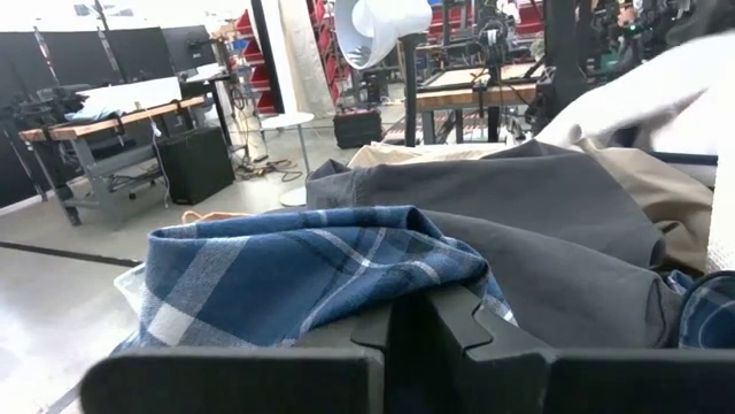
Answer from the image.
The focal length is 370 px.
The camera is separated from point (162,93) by 3.4 metres.
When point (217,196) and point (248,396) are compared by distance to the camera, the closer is point (248,396).
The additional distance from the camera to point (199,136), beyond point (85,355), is 1.6 metres.
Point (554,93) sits 0.7 metres from the camera.
